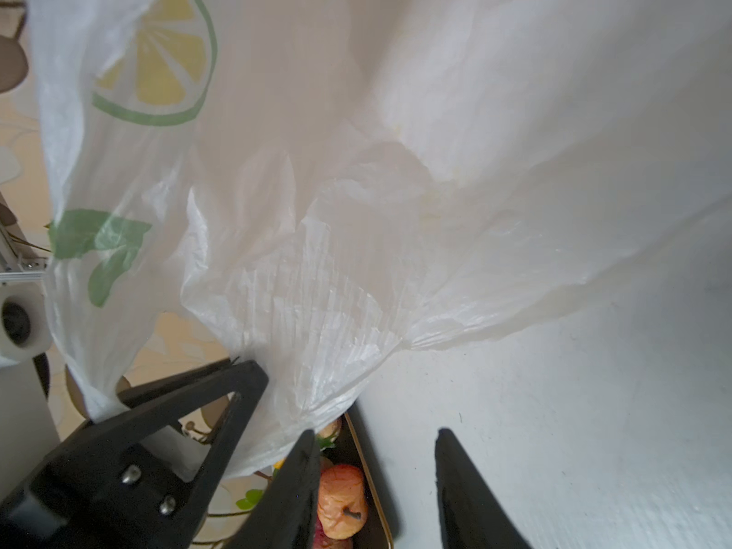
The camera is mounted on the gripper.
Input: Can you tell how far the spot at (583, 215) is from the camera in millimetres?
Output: 149
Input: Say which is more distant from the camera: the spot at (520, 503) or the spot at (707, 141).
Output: spot at (520, 503)
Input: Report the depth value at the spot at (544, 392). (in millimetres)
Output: 172
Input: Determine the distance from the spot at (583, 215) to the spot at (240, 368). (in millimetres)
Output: 184
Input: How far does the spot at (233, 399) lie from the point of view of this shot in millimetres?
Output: 161
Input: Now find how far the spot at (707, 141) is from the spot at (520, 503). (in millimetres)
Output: 198
